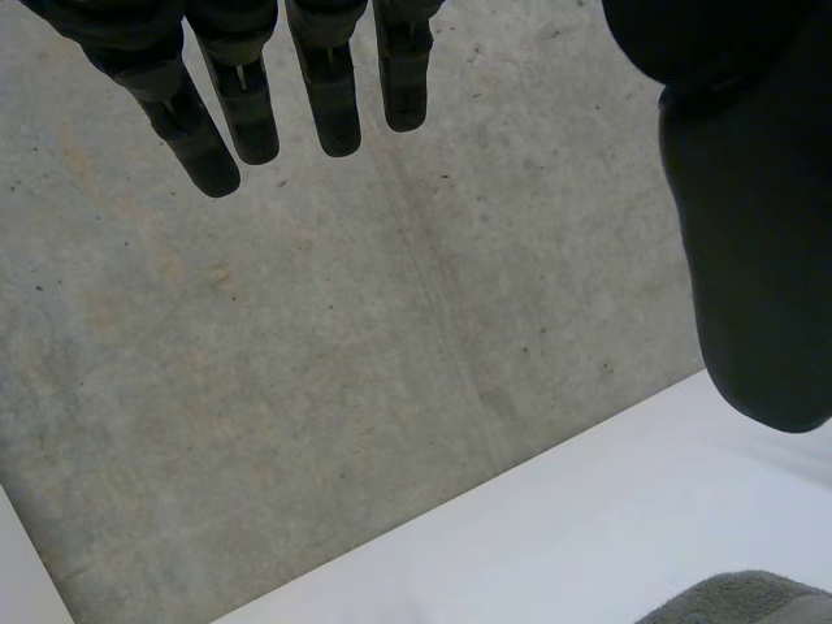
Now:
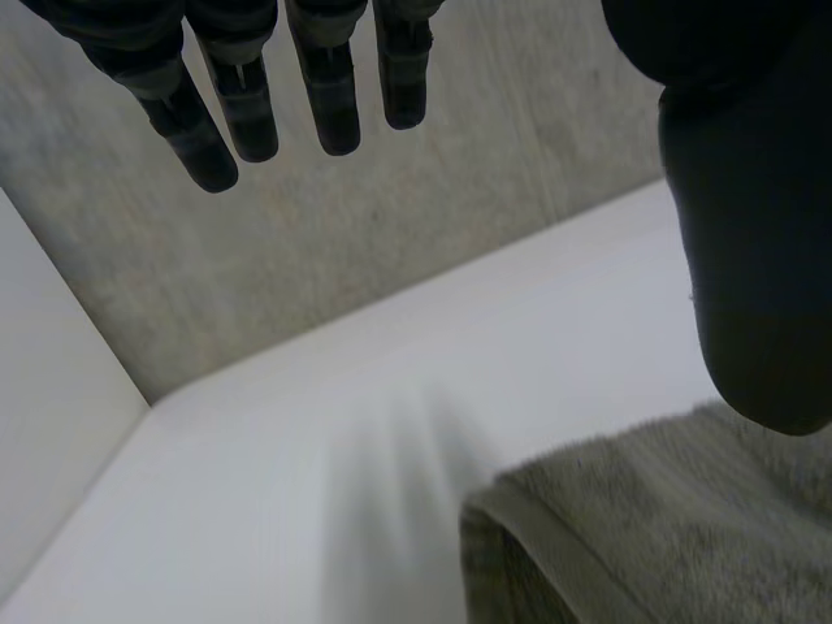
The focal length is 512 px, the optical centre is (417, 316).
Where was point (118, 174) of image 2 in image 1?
[110, 451]
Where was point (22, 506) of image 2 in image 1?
out of view
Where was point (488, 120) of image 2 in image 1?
[440, 390]
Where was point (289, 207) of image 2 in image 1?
[266, 472]
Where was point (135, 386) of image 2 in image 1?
out of view
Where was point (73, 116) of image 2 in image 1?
[76, 403]
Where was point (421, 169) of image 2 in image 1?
[385, 433]
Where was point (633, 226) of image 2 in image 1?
[567, 489]
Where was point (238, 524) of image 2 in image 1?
out of view
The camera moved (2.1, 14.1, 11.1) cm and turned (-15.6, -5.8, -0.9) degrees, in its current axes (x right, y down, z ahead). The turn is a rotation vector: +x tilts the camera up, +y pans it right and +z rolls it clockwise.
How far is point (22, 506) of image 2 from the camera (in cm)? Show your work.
Match in image 1: out of view, so can't triangulate
Estimated depth ≈ 42.6 cm
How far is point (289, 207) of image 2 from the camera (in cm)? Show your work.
Match in image 1: (266, 472)
Lens distortion: small
Corrected for the turn = (266, 472) rotated by (15.6, 5.8, 0.9) degrees = (325, 324)
Shift in y = 324 − 207 = 117 px
Pixels from centre = 324 − 316 = 8 px
Depth = (focal length × move down − pixels from centre × move ahead) ÷ shift = (512 × 14.1 − 8 × 11.1) ÷ 117 = (7219.2 − 88.8) ÷ 117 = 7130.4 ÷ 117 = 60.9 cm
